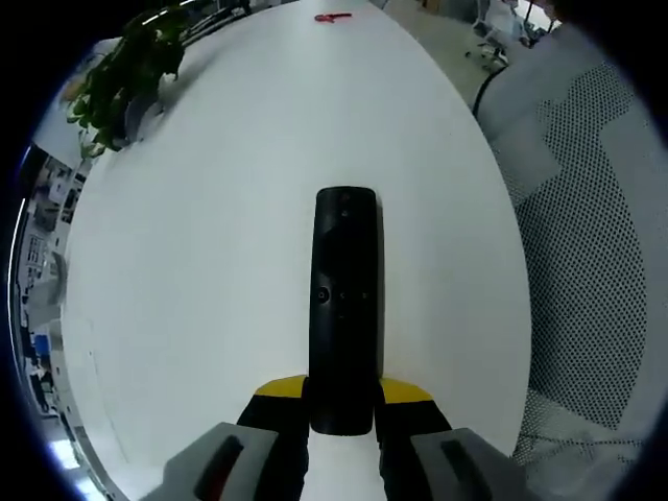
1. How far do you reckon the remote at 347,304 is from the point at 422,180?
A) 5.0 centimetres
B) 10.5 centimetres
B
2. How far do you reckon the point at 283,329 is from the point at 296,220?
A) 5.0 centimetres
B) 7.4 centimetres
B
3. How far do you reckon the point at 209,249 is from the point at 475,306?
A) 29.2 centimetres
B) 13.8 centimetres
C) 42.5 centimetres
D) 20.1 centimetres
D
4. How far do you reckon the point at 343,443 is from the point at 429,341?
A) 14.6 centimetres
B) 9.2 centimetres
B
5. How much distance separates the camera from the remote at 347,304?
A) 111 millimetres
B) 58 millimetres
A
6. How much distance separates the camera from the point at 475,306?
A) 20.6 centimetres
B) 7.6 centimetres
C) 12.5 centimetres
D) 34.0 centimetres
C
